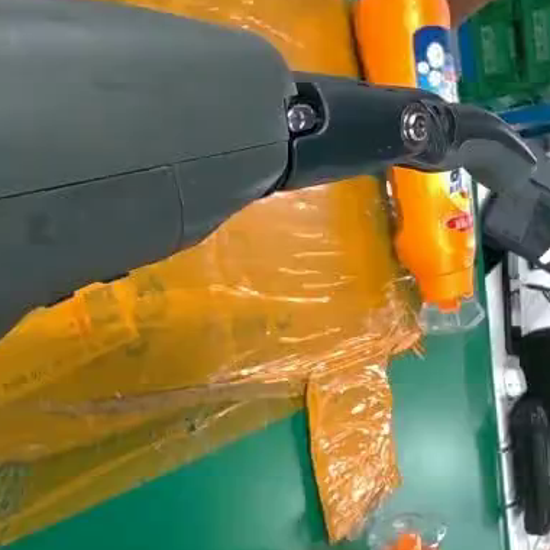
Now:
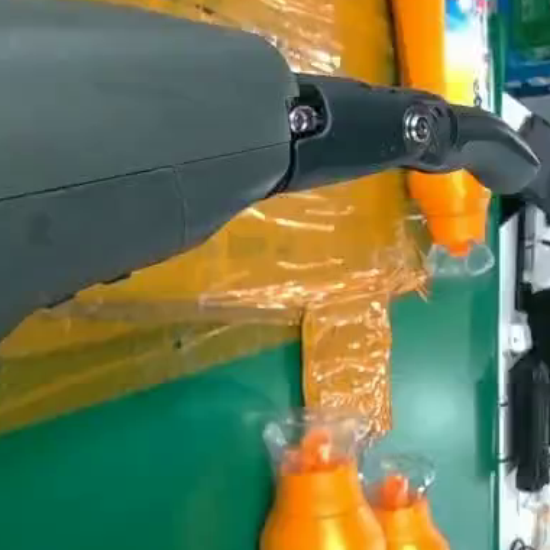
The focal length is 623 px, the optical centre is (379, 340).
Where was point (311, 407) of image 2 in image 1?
[321, 474]
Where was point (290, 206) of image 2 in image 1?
[287, 282]
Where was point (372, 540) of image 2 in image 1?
out of view
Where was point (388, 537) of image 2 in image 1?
out of view
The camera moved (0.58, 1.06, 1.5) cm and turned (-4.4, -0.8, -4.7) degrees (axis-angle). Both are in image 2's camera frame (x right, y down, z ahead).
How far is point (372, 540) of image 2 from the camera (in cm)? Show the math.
Match in image 1: out of view, so can't triangulate
Estimated depth ~ 38.7 cm
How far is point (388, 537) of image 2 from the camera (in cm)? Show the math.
Match in image 1: out of view, so can't triangulate
Estimated depth ~ 45.8 cm
